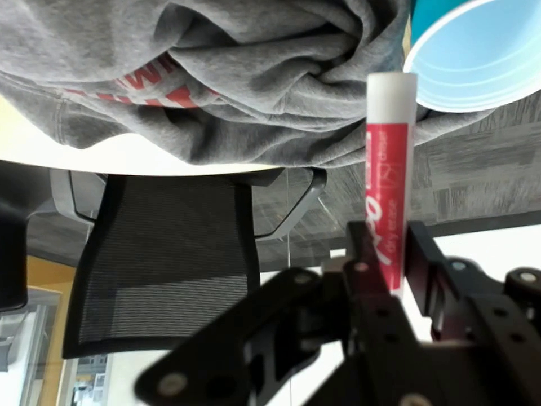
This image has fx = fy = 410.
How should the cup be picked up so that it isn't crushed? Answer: Gently, with a light grip
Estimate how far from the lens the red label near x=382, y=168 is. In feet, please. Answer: 0.5
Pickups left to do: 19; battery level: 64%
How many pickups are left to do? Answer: 19 pickups
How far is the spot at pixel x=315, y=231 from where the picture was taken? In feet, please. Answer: 9.5
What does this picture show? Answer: A black robotic gripper holds a red and white marker near a table with a crumpled grey garment and a blue cup, with a black mesh chair beyond.
